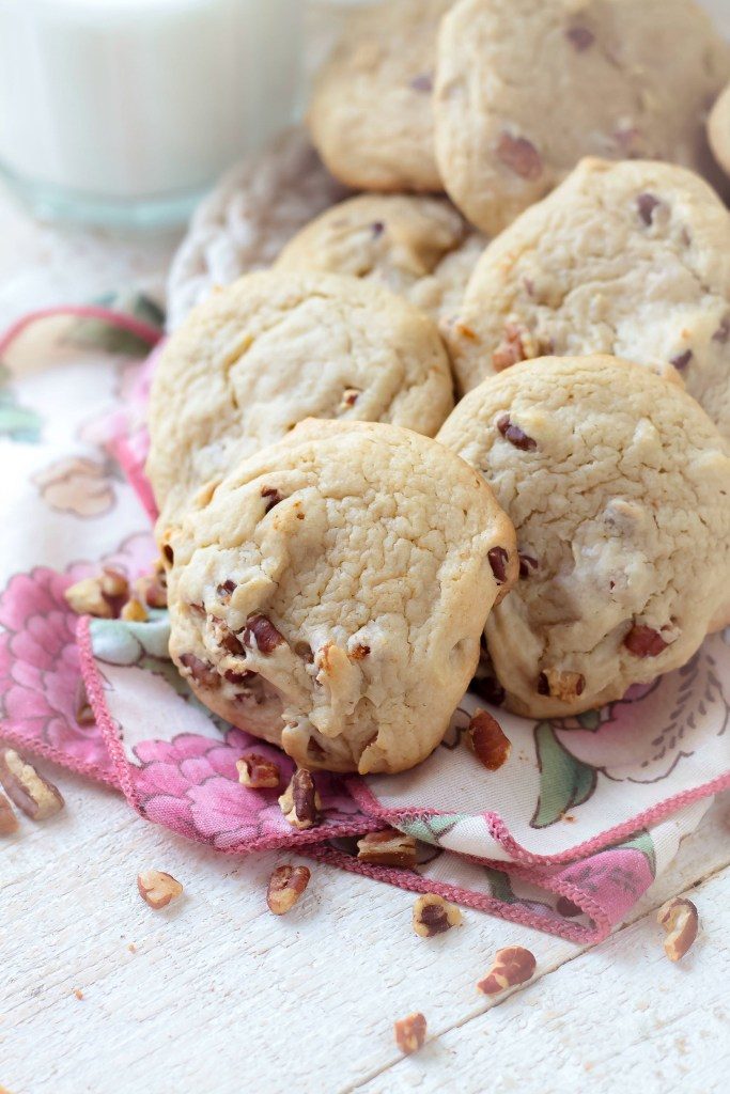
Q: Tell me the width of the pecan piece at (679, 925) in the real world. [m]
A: about 0.009 meters
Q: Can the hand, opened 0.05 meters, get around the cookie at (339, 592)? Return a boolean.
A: false
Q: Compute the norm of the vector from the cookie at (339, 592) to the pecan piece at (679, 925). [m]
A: about 0.097 meters
